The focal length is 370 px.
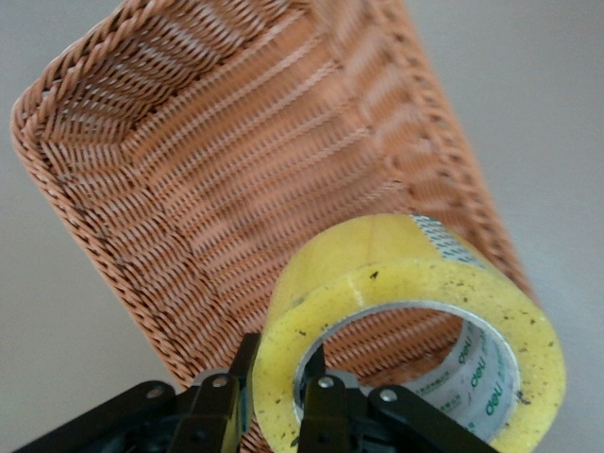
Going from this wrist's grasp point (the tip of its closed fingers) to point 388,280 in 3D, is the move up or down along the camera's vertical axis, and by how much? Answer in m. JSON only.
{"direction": "up", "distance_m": 0.047}

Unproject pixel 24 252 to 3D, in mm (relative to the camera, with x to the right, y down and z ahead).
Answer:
(-257, 20, 332)

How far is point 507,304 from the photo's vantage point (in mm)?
114

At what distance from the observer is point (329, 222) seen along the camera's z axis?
11.06 inches

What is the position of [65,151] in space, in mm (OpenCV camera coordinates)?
(-165, -54, 250)

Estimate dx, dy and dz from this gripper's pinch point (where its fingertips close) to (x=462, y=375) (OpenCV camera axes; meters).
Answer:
(0.082, 0.003, 0.001)

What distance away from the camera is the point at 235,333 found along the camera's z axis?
1.025 feet

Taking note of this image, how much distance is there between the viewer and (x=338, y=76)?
0.25 metres

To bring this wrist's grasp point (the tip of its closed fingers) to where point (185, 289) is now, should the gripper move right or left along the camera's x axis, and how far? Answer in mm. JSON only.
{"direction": "left", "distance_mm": 84}

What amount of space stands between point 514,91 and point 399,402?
0.23 m

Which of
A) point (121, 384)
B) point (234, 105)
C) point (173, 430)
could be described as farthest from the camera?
point (121, 384)

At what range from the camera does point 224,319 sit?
0.31 m

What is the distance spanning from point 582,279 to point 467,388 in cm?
18.9

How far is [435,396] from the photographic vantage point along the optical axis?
0.17m

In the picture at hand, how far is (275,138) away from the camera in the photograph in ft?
0.88

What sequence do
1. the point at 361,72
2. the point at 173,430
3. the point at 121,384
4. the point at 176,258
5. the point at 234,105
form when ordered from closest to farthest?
the point at 173,430
the point at 361,72
the point at 234,105
the point at 176,258
the point at 121,384

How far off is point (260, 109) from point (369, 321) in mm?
185

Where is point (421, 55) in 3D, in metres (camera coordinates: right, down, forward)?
(0.062, -0.093, 0.192)

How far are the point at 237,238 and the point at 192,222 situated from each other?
3.9cm

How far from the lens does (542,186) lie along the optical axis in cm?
26.2

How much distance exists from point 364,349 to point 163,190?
210 millimetres

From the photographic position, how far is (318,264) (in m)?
0.13

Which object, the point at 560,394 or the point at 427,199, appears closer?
the point at 560,394

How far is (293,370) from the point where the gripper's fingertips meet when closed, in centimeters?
3.9

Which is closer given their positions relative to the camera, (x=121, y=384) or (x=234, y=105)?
(x=234, y=105)

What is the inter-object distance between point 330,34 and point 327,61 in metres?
0.02
